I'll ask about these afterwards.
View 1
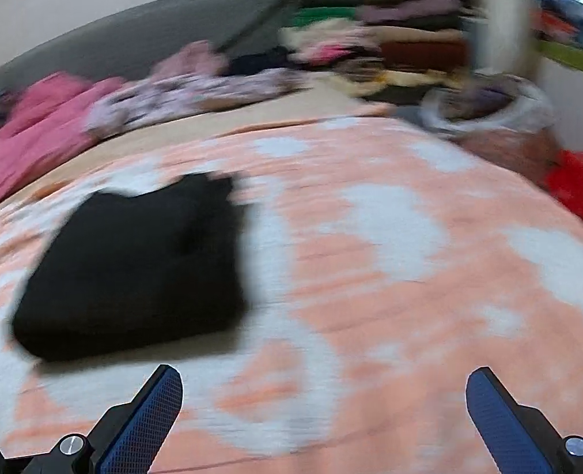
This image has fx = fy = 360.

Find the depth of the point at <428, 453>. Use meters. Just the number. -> 0.155
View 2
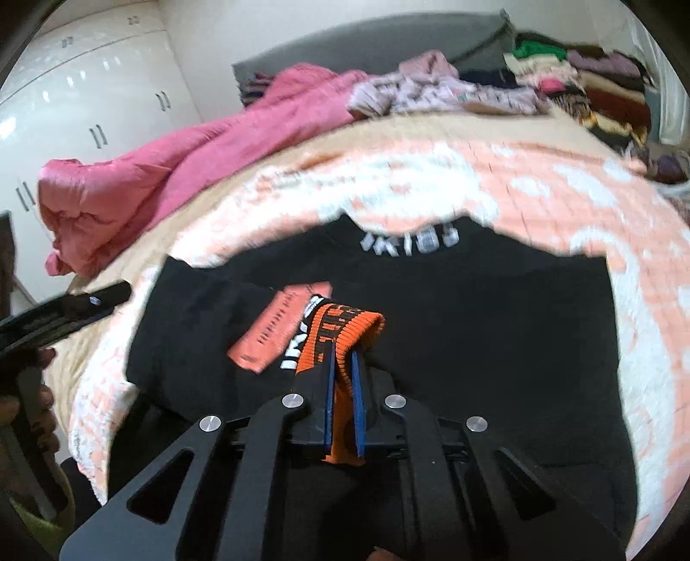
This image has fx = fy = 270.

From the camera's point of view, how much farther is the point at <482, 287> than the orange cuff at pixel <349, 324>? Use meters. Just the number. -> 0.064
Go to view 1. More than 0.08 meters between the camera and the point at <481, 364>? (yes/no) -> Yes.
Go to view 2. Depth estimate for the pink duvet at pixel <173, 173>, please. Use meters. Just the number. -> 0.684
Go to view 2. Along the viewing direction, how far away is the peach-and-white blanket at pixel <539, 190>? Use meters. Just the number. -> 0.271
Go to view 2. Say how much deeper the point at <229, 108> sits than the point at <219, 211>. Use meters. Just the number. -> 1.475
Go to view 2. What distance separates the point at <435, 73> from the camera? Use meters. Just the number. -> 1.052
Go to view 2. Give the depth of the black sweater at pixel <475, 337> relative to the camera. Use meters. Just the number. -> 0.157
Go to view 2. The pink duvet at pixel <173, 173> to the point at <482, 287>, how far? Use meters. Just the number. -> 0.910
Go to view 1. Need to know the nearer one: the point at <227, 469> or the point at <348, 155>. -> point at <227, 469>
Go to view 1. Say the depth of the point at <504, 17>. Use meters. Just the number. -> 1.210
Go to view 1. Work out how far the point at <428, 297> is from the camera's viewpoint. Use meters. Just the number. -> 0.245
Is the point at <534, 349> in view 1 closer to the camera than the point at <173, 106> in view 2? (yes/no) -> Yes.
